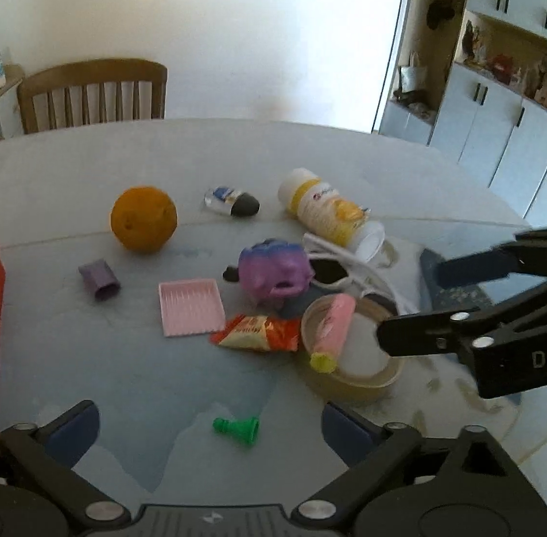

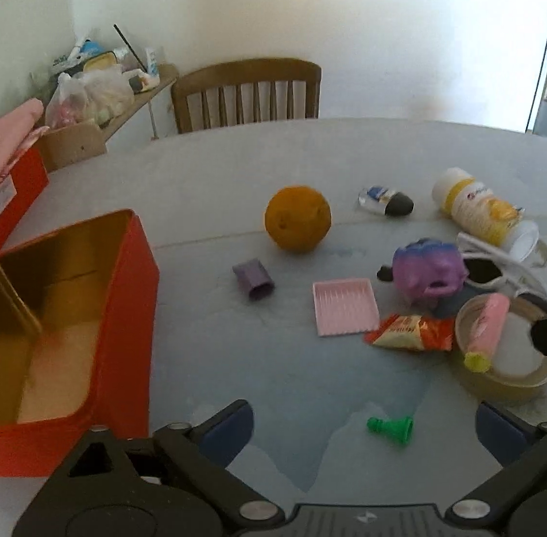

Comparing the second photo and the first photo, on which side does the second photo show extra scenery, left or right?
left
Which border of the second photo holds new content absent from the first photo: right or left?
left
